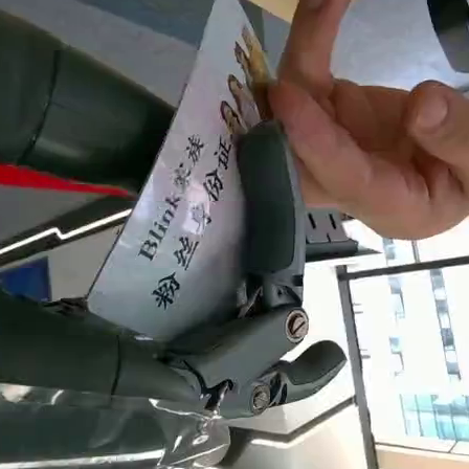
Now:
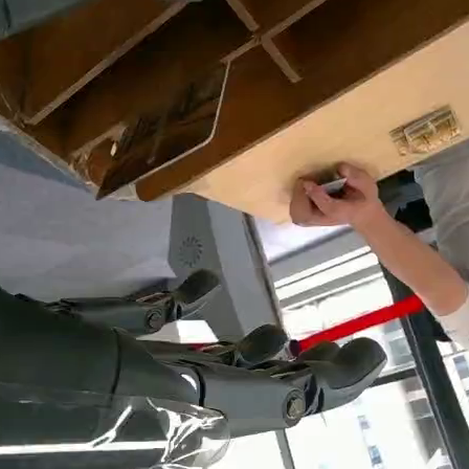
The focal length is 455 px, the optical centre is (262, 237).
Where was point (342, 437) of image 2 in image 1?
[413, 315]
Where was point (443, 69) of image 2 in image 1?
out of view
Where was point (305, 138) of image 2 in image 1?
out of view
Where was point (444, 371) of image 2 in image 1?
out of view
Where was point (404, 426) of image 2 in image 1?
out of view
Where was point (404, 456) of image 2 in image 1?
out of view
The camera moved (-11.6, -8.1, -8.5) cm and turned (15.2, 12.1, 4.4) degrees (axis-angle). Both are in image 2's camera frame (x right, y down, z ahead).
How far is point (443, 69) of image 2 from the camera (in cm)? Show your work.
Same point in image 1: out of view, so can't triangulate
Depth ≈ 43.2 cm
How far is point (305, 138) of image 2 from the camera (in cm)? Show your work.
Same point in image 1: out of view, so can't triangulate
Depth ≈ 48.3 cm
